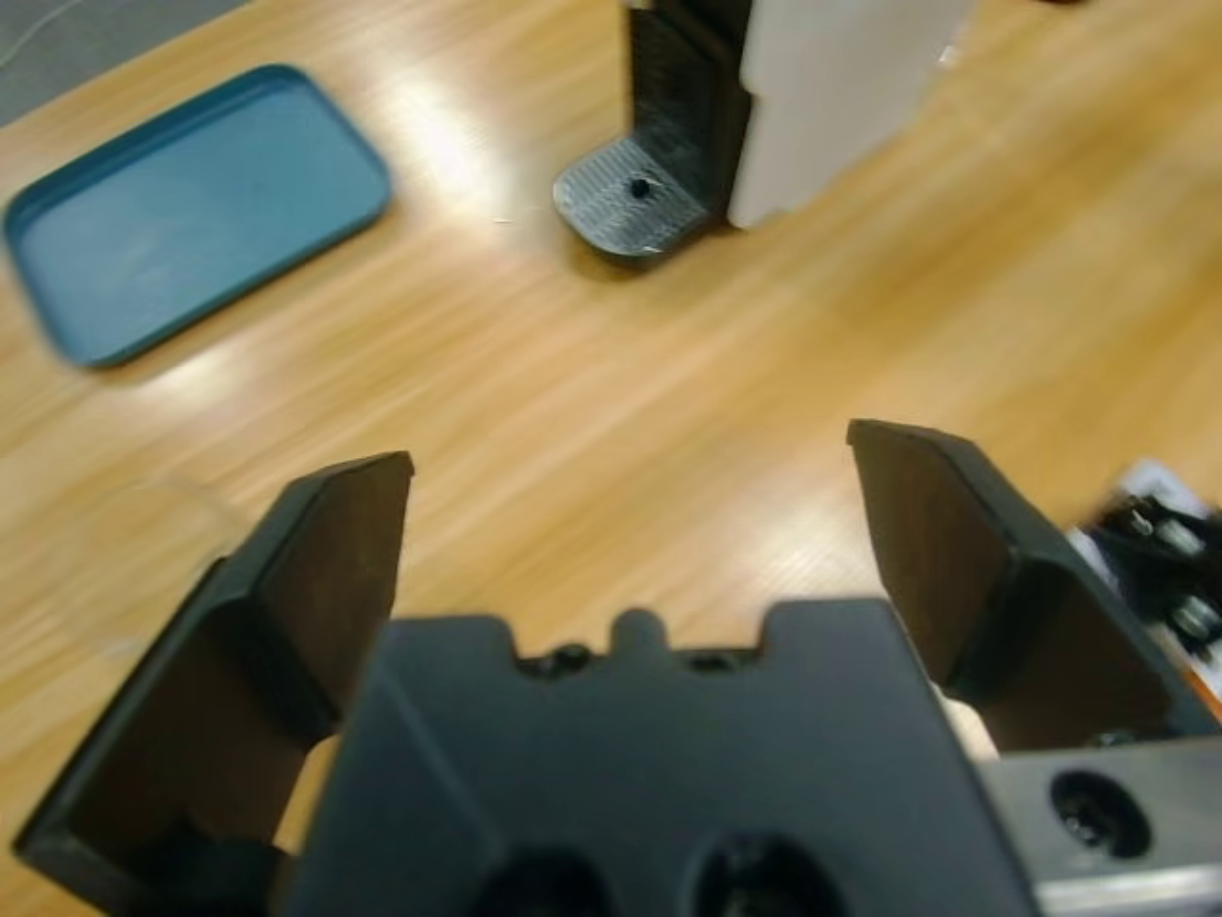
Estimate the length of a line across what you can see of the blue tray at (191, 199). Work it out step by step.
Physical size: about 24.0 cm
Edges: (31, 299), (350, 122)
Size in pixels = sqrt((350 - 31)^2 + (299 - 122)^2) = 365 px
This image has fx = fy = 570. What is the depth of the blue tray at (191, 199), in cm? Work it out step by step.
Depth = focal length * physical size / size in pixels = 570 * 24.0 / 365 = 37.5 cm
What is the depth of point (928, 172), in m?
0.41
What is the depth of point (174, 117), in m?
0.39
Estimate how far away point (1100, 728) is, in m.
0.07
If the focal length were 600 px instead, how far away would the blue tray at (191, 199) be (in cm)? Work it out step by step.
Depth = focal length * physical size / size in pixels = 600 * 24.0 / 365 = 39.5 cm
